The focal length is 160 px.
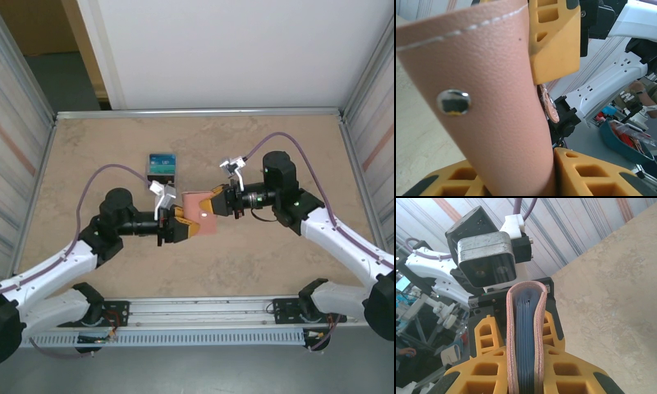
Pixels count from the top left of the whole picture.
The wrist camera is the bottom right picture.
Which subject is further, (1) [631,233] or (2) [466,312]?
(2) [466,312]

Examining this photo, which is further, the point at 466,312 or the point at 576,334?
the point at 466,312

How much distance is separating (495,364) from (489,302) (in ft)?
0.33

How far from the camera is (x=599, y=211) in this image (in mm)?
622

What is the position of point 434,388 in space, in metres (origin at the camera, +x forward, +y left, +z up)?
(0.054, 0.031, -0.032)

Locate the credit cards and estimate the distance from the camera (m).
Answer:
(526, 337), 0.075 m

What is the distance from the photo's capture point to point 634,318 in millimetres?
348

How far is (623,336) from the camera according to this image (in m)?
0.34

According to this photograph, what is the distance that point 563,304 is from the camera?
0.53 metres

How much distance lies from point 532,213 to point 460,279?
1.486ft

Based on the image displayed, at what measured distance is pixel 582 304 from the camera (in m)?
0.48

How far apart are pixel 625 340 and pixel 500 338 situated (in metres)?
0.30

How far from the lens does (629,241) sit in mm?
515

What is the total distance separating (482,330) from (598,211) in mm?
678

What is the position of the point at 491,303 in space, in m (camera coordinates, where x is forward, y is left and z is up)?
(0.167, 0.036, -0.008)

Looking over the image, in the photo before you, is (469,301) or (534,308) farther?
(469,301)

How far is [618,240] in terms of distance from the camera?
1.816 feet

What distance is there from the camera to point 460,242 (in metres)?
0.13
